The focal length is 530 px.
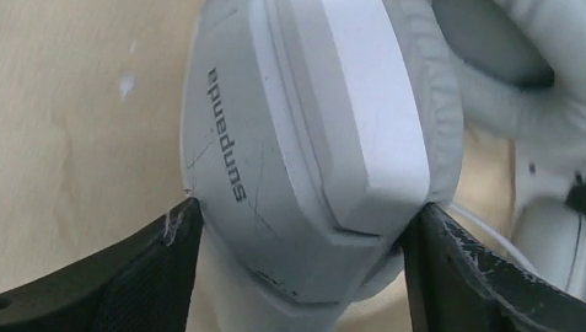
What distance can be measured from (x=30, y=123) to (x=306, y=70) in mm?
103

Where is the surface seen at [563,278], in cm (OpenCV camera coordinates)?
(11.7, 4.9, 22.3)

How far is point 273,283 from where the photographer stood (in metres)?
0.14

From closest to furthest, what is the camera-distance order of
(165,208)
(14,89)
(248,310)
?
(248,310), (14,89), (165,208)

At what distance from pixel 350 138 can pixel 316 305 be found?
49 millimetres

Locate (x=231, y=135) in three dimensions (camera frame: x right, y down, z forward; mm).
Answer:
(-14, -7, 128)

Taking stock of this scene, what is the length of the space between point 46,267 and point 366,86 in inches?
5.01

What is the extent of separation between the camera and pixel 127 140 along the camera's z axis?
18.7cm

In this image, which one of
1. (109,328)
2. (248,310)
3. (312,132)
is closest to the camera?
(109,328)

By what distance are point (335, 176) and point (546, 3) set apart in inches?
3.17

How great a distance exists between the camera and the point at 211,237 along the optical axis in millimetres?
146

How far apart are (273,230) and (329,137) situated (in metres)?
0.03

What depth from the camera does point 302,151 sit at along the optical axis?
0.390 ft

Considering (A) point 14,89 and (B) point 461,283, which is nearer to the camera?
(B) point 461,283

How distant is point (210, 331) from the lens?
0.21 metres

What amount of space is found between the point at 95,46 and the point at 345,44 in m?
0.10

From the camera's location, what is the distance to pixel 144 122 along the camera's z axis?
0.19m

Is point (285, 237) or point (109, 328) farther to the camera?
point (285, 237)

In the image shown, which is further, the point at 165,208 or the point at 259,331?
the point at 165,208

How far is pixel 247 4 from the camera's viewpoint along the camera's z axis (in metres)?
0.12

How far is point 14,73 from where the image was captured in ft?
0.56

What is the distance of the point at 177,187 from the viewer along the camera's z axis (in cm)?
19.6

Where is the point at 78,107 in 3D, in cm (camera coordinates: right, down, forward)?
(-7.0, -1.9, 17.9)
